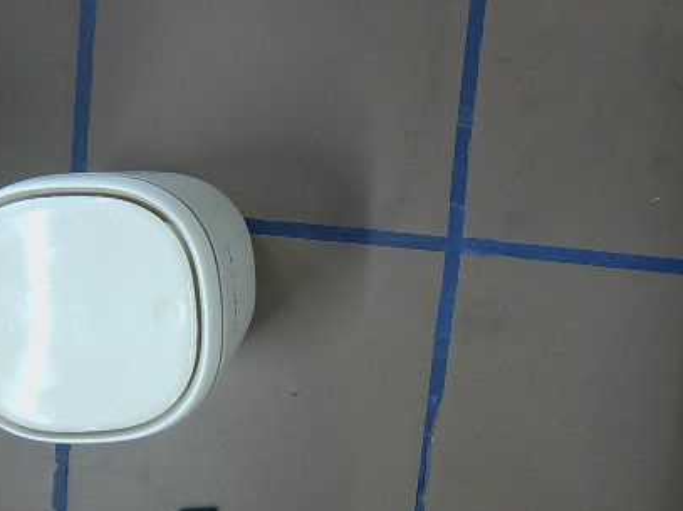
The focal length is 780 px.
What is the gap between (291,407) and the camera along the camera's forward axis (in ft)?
1.708

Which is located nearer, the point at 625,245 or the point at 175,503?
the point at 625,245

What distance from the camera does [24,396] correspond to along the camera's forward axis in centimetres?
38.6

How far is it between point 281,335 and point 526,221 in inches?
6.91

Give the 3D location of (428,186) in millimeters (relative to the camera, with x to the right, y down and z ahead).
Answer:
(56, -44, 491)

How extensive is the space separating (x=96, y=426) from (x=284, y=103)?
0.730 ft

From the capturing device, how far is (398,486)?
1.714 ft

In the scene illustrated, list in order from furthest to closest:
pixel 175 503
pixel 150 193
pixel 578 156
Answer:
pixel 175 503 > pixel 578 156 > pixel 150 193

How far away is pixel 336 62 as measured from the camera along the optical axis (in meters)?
0.484

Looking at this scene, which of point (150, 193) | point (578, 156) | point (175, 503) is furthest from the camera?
point (175, 503)

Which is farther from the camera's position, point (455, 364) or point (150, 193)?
point (455, 364)

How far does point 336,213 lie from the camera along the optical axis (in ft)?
1.635

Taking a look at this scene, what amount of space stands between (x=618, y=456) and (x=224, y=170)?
1.049ft

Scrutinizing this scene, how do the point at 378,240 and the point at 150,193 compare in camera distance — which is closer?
the point at 150,193

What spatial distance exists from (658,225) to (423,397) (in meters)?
0.189

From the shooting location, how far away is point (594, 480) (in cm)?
51.0

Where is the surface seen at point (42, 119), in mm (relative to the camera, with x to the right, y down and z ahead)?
(-189, -87, 506)

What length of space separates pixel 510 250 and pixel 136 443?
0.280m

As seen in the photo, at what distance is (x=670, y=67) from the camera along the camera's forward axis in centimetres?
46.6

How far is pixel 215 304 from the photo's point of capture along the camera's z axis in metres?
0.389

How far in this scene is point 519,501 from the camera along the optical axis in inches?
20.34

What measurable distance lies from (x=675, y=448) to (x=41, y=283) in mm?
399

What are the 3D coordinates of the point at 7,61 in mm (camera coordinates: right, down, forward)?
(-209, -123, 501)
